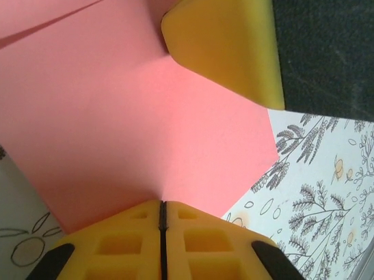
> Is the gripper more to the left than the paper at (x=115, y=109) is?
nope
